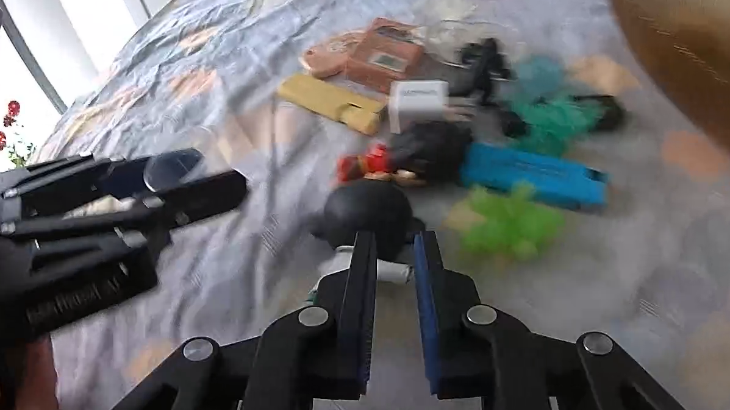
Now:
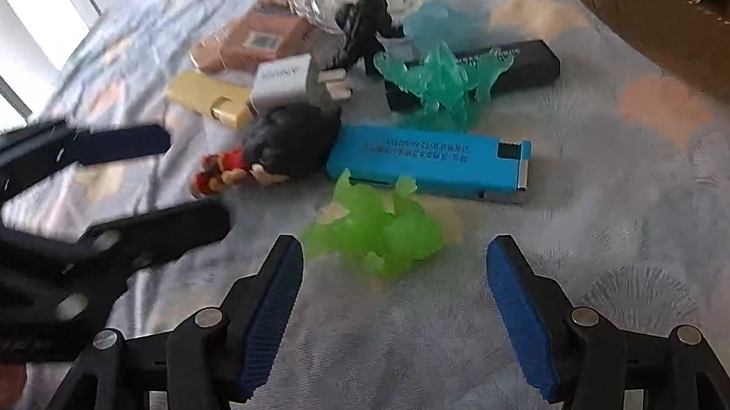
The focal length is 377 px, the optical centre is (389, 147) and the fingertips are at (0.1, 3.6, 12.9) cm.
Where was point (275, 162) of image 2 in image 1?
[425, 170]
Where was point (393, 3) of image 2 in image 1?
[502, 48]
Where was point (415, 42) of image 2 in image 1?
[522, 84]
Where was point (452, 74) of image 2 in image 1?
[572, 116]
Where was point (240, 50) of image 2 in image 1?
[367, 66]
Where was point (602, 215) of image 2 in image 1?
[653, 227]
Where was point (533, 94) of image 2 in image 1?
[601, 136]
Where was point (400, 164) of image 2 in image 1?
[522, 178]
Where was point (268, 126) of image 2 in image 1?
[421, 140]
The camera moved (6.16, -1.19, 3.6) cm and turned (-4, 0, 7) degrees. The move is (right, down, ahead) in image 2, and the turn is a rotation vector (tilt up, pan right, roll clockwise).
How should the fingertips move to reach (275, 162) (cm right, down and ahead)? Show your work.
Match in image 1: (425, 170)
Lens distortion: small
With the camera's turn undone = (425, 170) rotated by (4, 0, -7) degrees = (426, 139)
Disparity in x = 426 - 275 = 151 px
Pixels from centre = 426 - 389 = 37 px
Depth = (focal length · move right - pixels from centre · move ahead) / disparity = (377 · 6.16 - 37 · 3.6) / 151 = (2322.32 - 133.2) / 151 = 2189.12 / 151 = 14.5 cm
Right of the camera = (x - centre x) · depth / focal length = (275 - 389) · 14.5 / 377 = -4.4 cm
Down from the camera = (y - centre y) · depth / focal length = (162 - 147) · 14.5 / 377 = 0.6 cm
Offset = (right, down, depth) - fingertips = (-4.4, 0.6, 14.5) - (0.1, 3.6, 12.9) = (-4.5, -3.0, 1.6) cm
If I closed now, would that point be between the fingertips? no
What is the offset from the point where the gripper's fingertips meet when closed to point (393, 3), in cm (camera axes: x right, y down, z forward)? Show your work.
Match in image 1: (502, 48)
Lens distortion: small
With the camera's turn undone = (502, 48) rotated by (4, 0, -7) degrees = (490, 6)
Disparity in x = 490 - 393 = 97 px
Pixels from centre = 490 - 389 = 101 px
Depth = (focal length · move right - pixels from centre · move ahead) / disparity = (377 · 6.16 - 101 · 3.6) / 97 = (2322.32 - 363.6) / 97 = 1958.72 / 97 = 20.2 cm
Right of the camera ≈ 0.2 cm
Down from the camera ≈ -8.1 cm
Offset = (right, down, depth) - fingertips = (0.2, -8.1, 20.2) - (0.1, 3.6, 12.9) = (0.1, -11.7, 7.3) cm
If I closed now, would that point be between the fingertips? no
